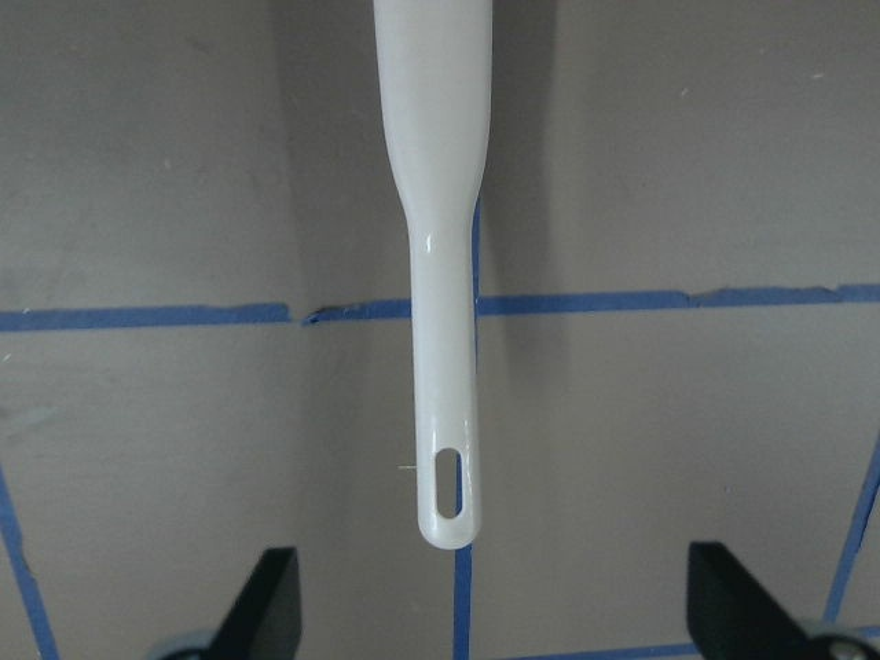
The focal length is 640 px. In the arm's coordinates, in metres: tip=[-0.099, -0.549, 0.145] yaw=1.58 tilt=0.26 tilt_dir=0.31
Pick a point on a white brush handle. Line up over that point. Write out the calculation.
White brush handle: pixel (432, 41)
Spot straight below the gripper: (459, 420)
Offset right in the image ≈ -0.007 m
Offset up in the image ≈ 0.129 m
Image right, in the arm's axes = (cos(yaw), sin(yaw)) = (cos(1.58), sin(1.58)) = (-0.009, 1.000)
Image up, in the arm's axes = (-sin(yaw), cos(yaw)) = (-1.000, -0.009)
Move = offset right × image right + offset up × image up = -0.007 × (-0.009, 1.000) + 0.129 × (-1.000, -0.009) = (-0.129, -0.008) m
Target = tip + move = (-0.099, -0.549) + (-0.129, -0.008) = (-0.228, -0.557) m
Distance to move = √((-0.129)² + (-0.008)²) = 0.129 m
Lined up already (within 0.02 m)? 0.129 ≥ 0.02, so no
